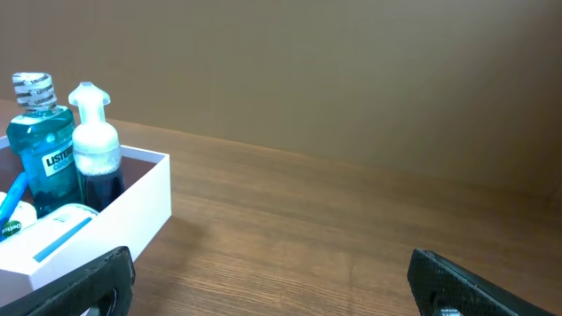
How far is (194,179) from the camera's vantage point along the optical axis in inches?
19.04

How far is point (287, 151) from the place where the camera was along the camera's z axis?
0.640 metres

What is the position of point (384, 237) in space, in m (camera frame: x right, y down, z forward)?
(0.151, 0.115, 0.418)

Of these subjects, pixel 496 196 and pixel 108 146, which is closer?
pixel 108 146

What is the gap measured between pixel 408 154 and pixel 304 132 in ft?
0.745

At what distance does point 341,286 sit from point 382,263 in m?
0.075

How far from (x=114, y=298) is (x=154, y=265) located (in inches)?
10.26

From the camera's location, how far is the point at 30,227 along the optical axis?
23.9 centimetres

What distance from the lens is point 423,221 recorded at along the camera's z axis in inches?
18.52

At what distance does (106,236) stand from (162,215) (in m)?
0.114

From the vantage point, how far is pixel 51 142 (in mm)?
299

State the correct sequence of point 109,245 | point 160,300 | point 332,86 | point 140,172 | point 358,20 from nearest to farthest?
point 109,245 → point 160,300 → point 140,172 → point 358,20 → point 332,86

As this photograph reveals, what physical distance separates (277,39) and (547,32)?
1.523 feet

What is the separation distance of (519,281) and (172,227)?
0.458 metres

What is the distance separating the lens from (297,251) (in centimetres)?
36.8

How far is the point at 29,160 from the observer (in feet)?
0.965

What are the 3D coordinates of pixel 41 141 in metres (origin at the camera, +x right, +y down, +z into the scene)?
(-0.247, -0.017, 0.292)

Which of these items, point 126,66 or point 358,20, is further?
point 126,66

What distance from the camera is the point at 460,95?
55.1cm

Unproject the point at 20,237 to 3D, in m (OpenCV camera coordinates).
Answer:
(-0.209, 0.064, 0.229)

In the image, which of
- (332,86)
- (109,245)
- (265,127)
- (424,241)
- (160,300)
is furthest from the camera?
(265,127)

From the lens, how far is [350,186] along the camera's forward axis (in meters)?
0.540

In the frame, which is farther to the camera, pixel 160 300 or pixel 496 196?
pixel 496 196
